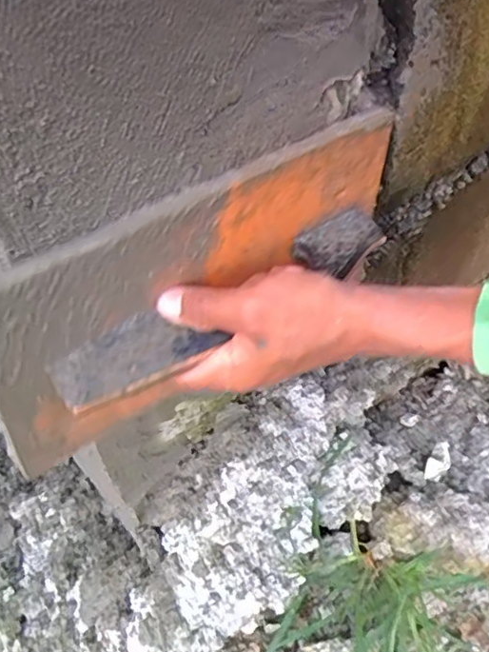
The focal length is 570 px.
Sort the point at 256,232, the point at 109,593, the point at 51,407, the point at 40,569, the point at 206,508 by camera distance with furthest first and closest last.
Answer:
the point at 40,569
the point at 109,593
the point at 206,508
the point at 256,232
the point at 51,407

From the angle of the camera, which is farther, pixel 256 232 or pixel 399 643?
pixel 399 643

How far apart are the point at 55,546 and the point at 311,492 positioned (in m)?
0.321

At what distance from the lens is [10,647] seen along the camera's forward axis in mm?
612

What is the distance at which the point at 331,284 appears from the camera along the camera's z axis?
0.310 metres

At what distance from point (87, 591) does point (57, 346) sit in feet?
1.145

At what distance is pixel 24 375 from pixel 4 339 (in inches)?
1.20

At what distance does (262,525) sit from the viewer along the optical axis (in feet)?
1.595

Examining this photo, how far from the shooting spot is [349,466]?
528 millimetres

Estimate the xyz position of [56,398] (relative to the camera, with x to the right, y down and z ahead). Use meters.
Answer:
(-0.109, 0.042, 0.329)

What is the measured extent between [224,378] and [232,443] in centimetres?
16.5

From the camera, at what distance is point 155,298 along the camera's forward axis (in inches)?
13.30

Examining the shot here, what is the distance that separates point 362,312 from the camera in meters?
0.306

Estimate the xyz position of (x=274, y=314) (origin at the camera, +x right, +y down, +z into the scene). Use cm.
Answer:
(1.6, -0.6, 30.7)

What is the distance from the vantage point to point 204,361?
1.086 ft

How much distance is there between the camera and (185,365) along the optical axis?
1.086 feet

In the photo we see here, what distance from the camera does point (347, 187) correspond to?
406 mm

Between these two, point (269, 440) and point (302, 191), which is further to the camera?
point (269, 440)

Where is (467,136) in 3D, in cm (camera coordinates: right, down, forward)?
(19.7, -16.8, 50.5)

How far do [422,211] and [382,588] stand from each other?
35.4 centimetres

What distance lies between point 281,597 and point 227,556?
0.057m

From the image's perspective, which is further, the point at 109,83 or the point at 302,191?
the point at 302,191

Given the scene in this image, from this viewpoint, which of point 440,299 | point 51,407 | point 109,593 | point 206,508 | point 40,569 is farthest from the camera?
point 40,569
